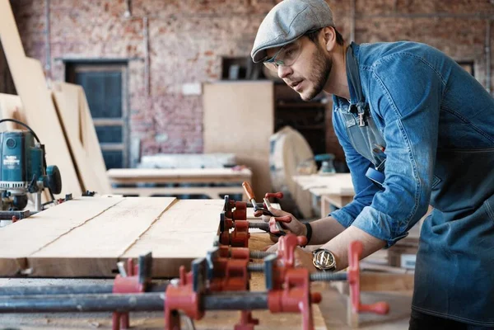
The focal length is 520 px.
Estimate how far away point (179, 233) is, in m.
1.21
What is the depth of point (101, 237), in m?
1.10
